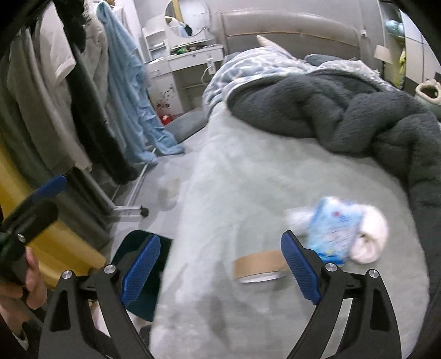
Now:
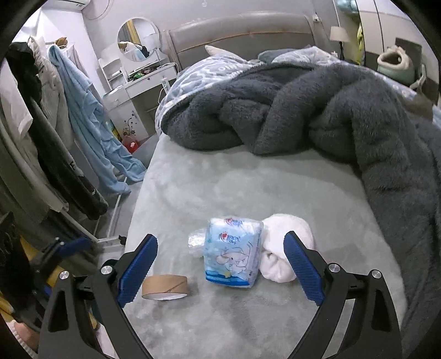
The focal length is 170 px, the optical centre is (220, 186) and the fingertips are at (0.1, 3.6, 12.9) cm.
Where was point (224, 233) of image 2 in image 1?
[336, 212]
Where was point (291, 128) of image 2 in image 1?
[365, 135]
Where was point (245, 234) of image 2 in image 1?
[354, 215]
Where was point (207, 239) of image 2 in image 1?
[320, 216]
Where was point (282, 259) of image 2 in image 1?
[373, 240]
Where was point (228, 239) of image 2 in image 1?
[339, 218]
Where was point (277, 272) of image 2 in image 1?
[366, 253]
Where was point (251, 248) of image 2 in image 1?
[354, 229]
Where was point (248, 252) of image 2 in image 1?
[351, 232]
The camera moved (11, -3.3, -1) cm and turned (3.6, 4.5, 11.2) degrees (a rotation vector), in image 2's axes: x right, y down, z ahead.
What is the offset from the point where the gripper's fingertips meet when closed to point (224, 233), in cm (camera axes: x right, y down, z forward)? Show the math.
In image 1: (336, 212)
Lens distortion: too large to triangulate
Depth ≈ 16.3 cm
Right of the camera ≈ 0.4 cm
Down from the camera ≈ 4.7 cm
Offset = (right, down, depth) − fingertips = (0.4, 4.7, 16.3) − (0.1, 3.6, 12.9) = (0.3, 1.1, 3.4) cm
Would closing now pinch that exact spot? no
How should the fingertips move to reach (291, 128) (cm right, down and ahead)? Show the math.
In image 1: (365, 135)
Lens distortion: too large to triangulate
Depth ≈ 25.6 cm
Right of the camera ≈ 11.9 cm
Down from the camera ≈ -9.7 cm
Offset = (right, down, depth) − fingertips = (11.9, -9.7, 25.6) − (0.1, 3.6, 12.9) = (11.8, -13.3, 12.7) cm
Would closing now pinch that exact spot? no
